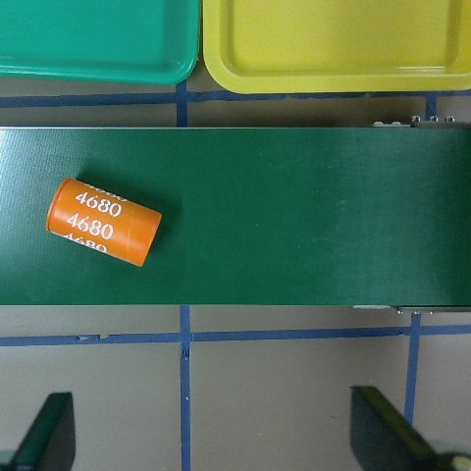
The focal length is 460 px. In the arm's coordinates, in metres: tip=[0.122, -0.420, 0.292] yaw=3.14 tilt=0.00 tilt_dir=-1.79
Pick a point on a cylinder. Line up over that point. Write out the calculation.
Cylinder: at (87, 215)
Where the gripper would land: (190, 275)
Gap right in the picture ≈ -0.078 m
Gap up in the picture ≈ 0.054 m
Picture right, in the arm's axes = (cos(yaw), sin(yaw)) = (cos(3.14), sin(3.14)) = (-1.000, 0.002)
Picture up, in the arm's axes = (-sin(yaw), cos(yaw)) = (-0.002, -1.000)
Move = gap right × picture right + gap up × picture up = -0.078 × (-1.000, 0.002) + 0.054 × (-0.002, -1.000) = (0.078, -0.054) m
New position = tip + move = (0.122, -0.420) + (0.078, -0.054) = (0.200, -0.474) m
Distance to move = √(0.078² + (-0.054)²) = 0.095 m
Lined up before moving (within 0.02 m)? 0.095 ≥ 0.02, so no
